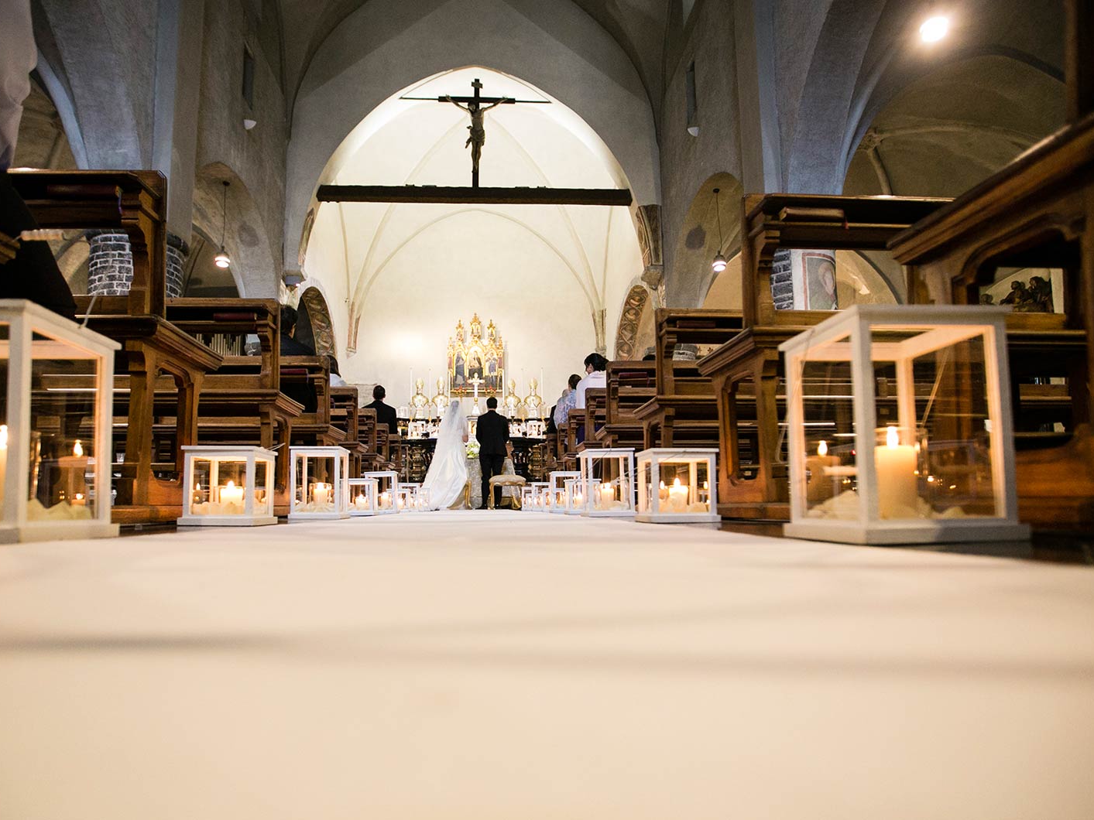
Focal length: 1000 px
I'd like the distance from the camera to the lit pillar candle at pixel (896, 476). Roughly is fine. 150 cm.
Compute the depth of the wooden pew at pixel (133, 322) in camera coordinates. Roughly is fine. 227 cm.
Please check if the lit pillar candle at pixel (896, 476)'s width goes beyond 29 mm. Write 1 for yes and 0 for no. 1
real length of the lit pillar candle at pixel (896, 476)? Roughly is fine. 13 cm.
